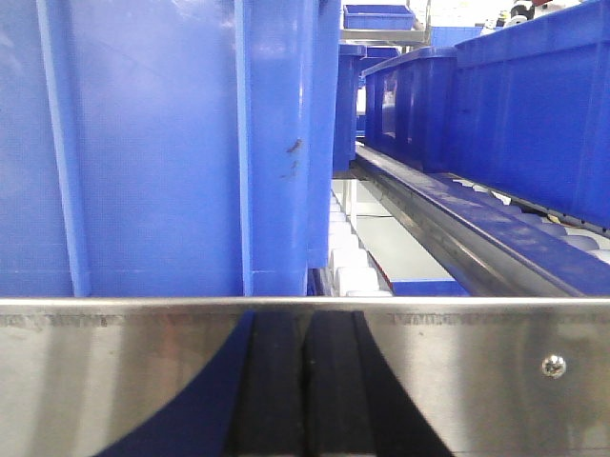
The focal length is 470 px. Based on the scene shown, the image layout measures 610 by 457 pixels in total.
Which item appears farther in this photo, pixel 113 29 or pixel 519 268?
pixel 519 268

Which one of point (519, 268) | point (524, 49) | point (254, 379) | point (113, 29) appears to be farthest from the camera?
point (524, 49)

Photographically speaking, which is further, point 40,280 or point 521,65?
point 521,65

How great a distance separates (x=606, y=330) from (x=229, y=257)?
0.157m

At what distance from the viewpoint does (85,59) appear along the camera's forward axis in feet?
0.570

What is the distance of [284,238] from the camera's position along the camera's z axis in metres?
0.206

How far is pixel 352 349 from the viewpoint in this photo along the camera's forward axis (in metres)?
0.091

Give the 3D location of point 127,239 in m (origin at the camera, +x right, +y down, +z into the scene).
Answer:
(-0.071, 0.014, 0.200)

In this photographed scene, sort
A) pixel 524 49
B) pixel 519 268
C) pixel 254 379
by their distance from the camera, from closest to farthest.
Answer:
pixel 254 379
pixel 519 268
pixel 524 49

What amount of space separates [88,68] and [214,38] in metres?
0.048

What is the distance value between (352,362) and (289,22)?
13.4 cm

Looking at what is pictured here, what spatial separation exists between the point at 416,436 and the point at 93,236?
0.166 meters

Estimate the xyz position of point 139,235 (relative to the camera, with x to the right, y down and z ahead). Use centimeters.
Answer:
(-6.5, 1.2, 20.0)

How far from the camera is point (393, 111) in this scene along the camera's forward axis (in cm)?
77.4

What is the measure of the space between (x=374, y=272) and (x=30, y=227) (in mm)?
199

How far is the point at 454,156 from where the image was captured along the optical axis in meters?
0.586

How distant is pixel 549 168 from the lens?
40.6 centimetres

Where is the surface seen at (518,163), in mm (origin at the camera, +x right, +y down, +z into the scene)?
(215, -42, 452)

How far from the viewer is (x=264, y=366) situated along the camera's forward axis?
8.8 cm

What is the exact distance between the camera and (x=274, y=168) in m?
0.195

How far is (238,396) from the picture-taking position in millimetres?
78

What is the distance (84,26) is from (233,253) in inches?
4.10
